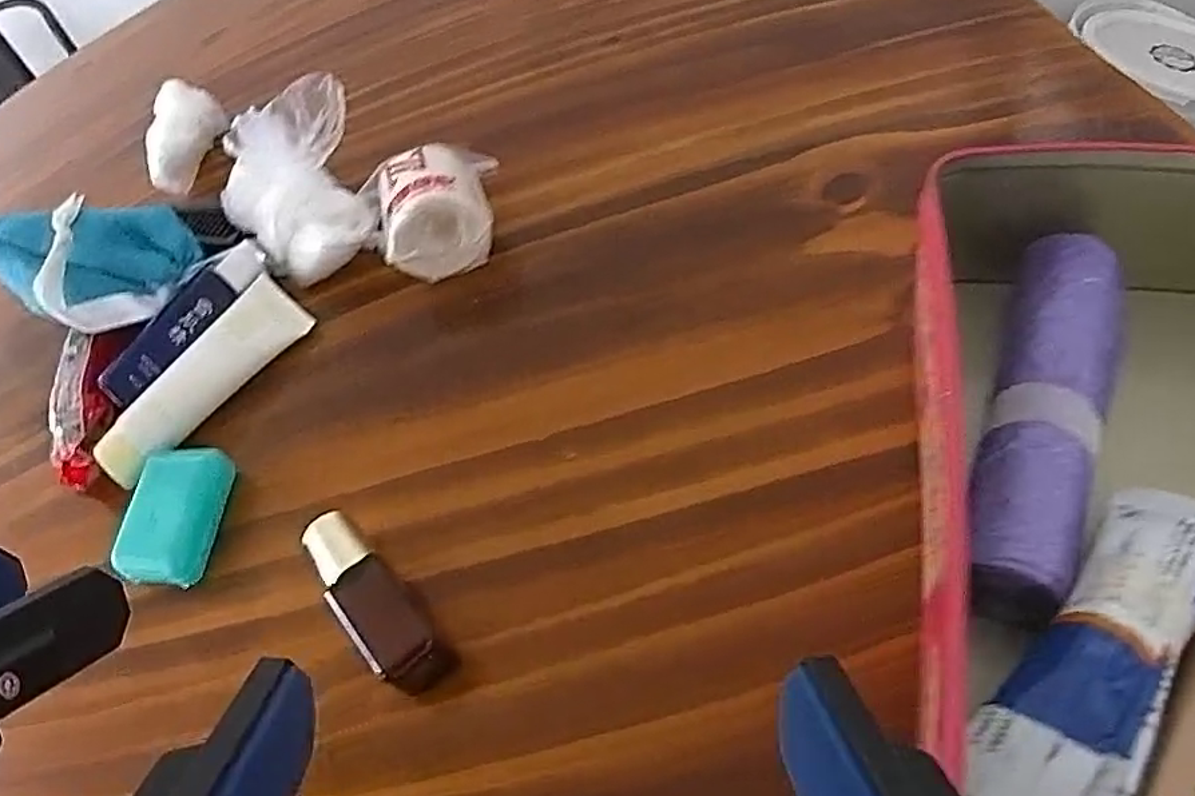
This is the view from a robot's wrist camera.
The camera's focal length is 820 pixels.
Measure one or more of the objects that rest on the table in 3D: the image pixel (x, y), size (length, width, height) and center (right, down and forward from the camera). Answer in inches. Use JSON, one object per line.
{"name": "dark red bottle", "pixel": [380, 613], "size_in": [2.3, 0.8, 0.8], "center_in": [-2.5, 2.3, 8.8]}

